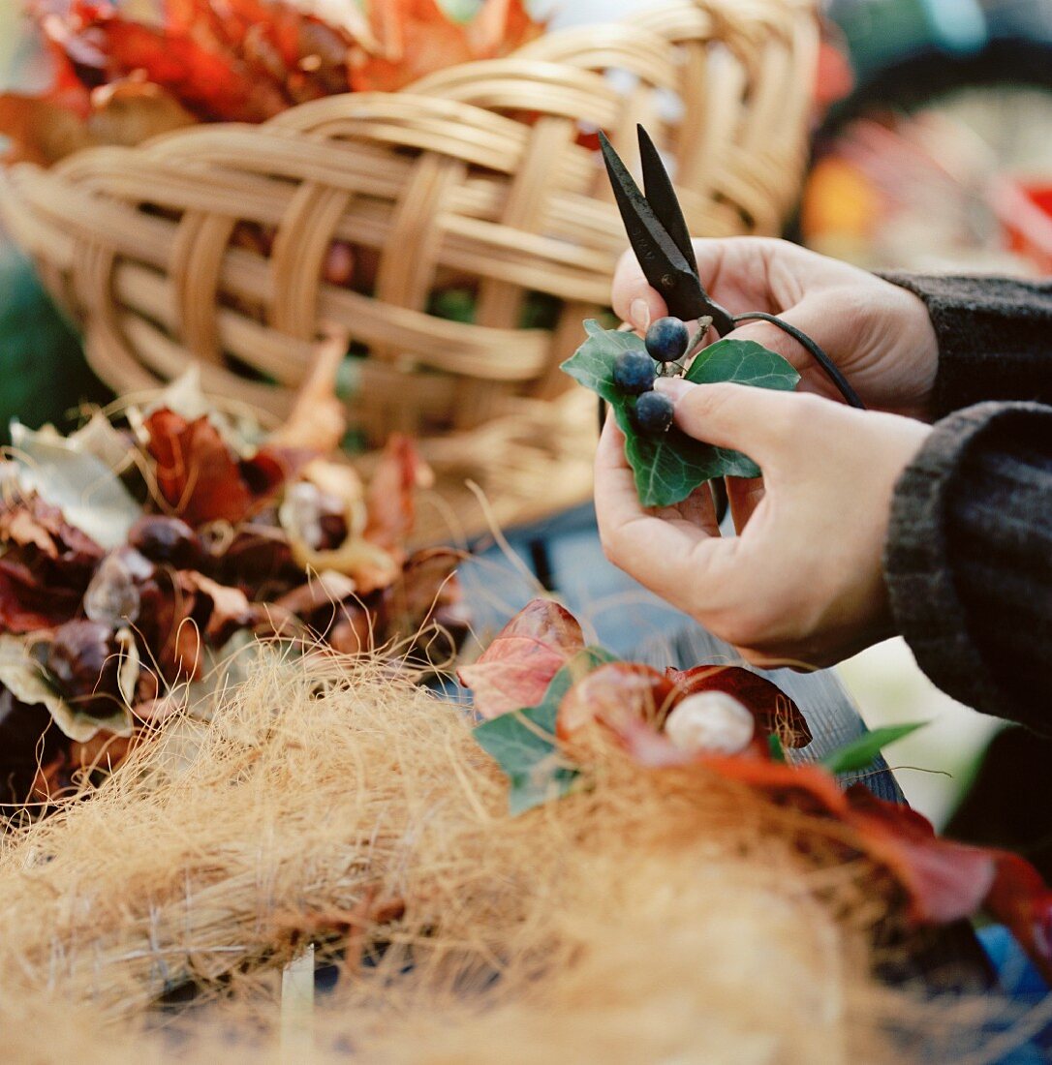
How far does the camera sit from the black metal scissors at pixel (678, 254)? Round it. 54 centimetres.
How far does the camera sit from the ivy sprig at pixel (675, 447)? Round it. 50 centimetres.
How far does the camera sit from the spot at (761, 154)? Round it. 80 centimetres.
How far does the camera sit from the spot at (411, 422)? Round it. 76 centimetres.
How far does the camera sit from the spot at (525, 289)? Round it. 74 centimetres.
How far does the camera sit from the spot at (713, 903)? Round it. 39 centimetres.
